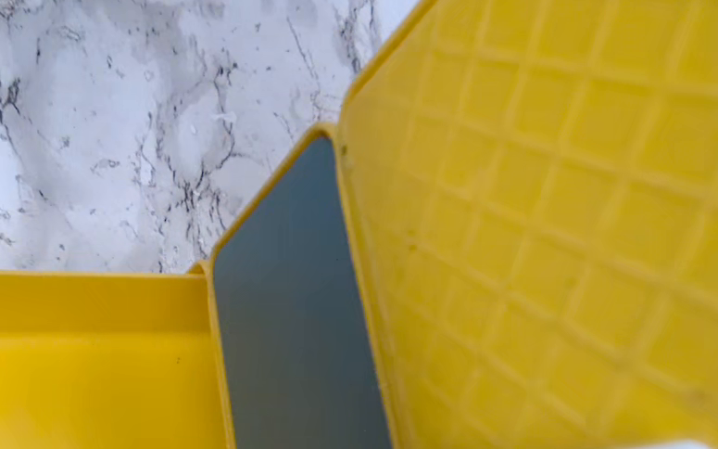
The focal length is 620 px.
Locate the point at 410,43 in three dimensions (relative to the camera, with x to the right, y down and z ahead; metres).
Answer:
(0.007, -0.030, 0.125)

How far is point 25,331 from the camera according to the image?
21.2 cm

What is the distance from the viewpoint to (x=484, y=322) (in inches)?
4.24

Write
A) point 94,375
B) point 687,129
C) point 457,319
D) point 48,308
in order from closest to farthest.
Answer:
1. point 687,129
2. point 457,319
3. point 48,308
4. point 94,375

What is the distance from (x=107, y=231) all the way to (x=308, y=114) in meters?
0.139

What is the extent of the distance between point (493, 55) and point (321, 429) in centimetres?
7.8

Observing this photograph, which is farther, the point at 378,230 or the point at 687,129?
the point at 378,230

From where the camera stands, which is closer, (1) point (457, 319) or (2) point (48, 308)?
(1) point (457, 319)

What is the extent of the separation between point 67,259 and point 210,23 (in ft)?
0.517

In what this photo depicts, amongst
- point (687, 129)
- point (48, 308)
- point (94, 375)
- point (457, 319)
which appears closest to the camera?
point (687, 129)

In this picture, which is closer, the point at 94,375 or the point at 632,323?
the point at 632,323

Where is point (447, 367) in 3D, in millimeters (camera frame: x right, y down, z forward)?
(14, 23, 113)

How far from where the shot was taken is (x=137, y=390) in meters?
0.234

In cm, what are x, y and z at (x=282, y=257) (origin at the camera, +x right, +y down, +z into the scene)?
(-2.0, 0.8, 15.7)

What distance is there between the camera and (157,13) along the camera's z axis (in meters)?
0.326

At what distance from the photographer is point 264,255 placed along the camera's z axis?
165mm

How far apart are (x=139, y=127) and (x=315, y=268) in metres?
0.182

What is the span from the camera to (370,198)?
0.132 metres

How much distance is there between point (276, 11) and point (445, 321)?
30.1 cm

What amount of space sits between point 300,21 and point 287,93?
5.2 centimetres

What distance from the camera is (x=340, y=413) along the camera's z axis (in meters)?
0.135

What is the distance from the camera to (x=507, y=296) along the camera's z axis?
0.105m

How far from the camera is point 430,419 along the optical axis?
0.114m
